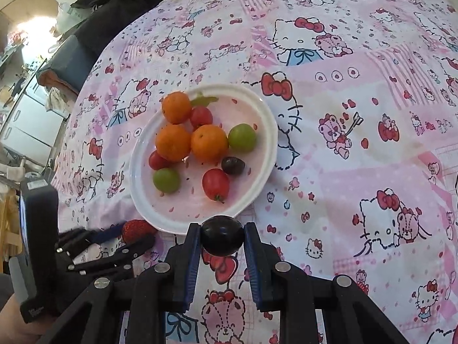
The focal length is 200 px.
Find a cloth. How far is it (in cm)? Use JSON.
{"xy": [378, 142], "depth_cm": 15.8}
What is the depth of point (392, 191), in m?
0.134
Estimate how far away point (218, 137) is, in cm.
21.8
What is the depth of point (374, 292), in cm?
10.9
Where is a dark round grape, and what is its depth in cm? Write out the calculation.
Pixel: (222, 234)
Edges: (222, 215), (222, 256)
Span in pixels = 256 − 215 = 41 px
Actual span ≈ 2.5 cm
Distance = focal length × actual span ÷ span in pixels = 200 × 2.5 ÷ 41 = 12.2 cm
